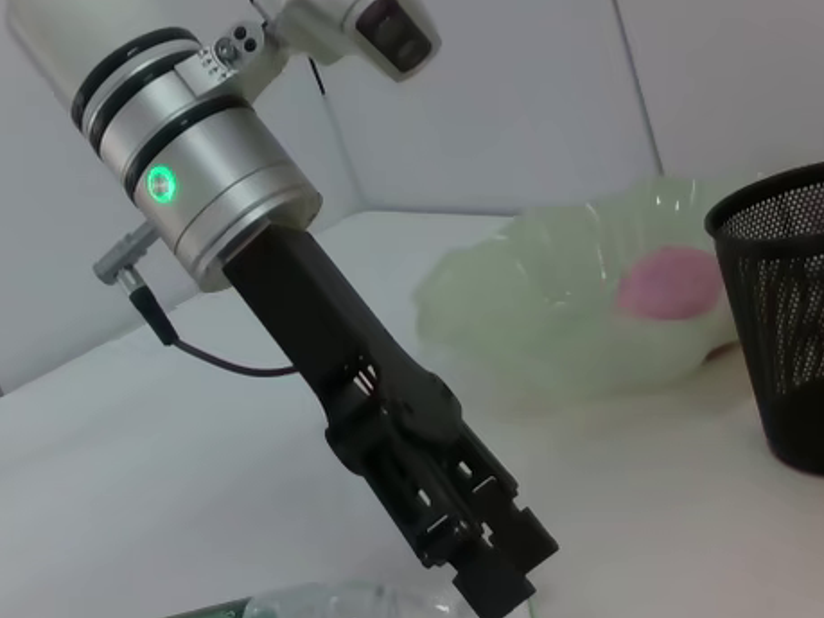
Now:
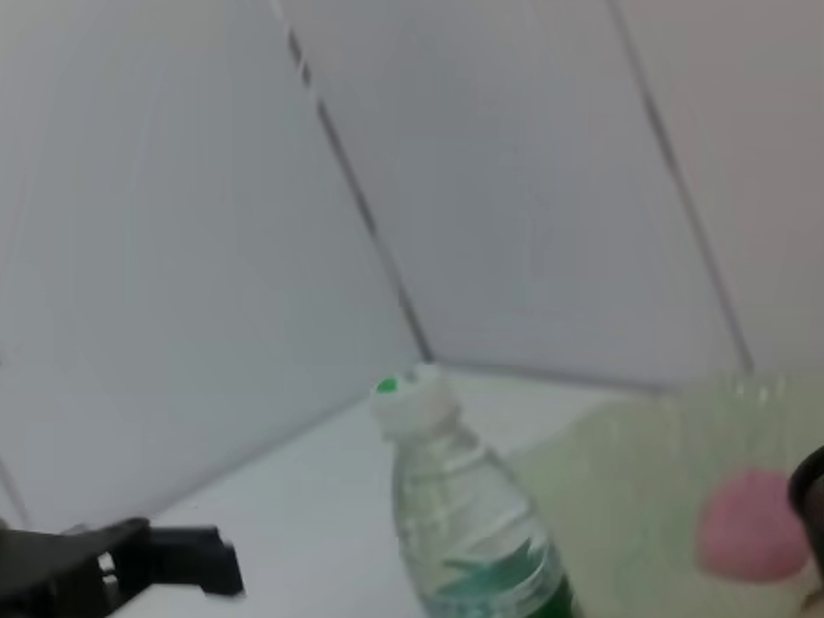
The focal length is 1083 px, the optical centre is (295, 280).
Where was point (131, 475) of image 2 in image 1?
[76, 299]
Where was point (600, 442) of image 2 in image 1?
[530, 240]
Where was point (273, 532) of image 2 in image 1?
[219, 342]
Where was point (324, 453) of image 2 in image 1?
hidden
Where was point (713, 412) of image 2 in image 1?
[632, 211]
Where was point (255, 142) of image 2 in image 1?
out of view
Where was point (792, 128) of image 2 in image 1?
out of view
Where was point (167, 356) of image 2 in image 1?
[112, 186]
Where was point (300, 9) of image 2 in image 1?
out of view
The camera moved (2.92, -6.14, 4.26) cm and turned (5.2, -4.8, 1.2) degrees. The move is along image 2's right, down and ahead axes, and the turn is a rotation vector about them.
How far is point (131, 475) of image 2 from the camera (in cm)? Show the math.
Match in image 1: (76, 299)
Lens distortion: small
Corrected for the turn = (76, 299) rotated by (-5.2, 4.8, -1.2) degrees = (170, 401)
Shift in y = 401 - 475 = -74 px
Pixels from centre = 401 - 280 = 121 px
Depth = (focal length × move down - pixels from centre × move ahead) / shift = (1083 × (-6.14) - 121 × 4.26) / (-74) = (-6649.62 - 515.46) / (-74) = -7165.08 / (-74) = 96.8 cm
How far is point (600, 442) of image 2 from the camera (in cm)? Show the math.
Match in image 1: (530, 240)
Lens distortion: small
Corrected for the turn = (530, 240) rotated by (-5.2, 4.8, -1.2) degrees = (627, 333)
Shift in y = 333 - 442 = -109 px
Pixels from centre = 333 - 280 = 53 px
Depth = (focal length × move down - pixels from centre × move ahead) / shift = (1083 × (-6.14) - 53 × 4.26) / (-109) = (-6649.62 - 225.78) / (-109) = -6875.4 / (-109) = 63.1 cm
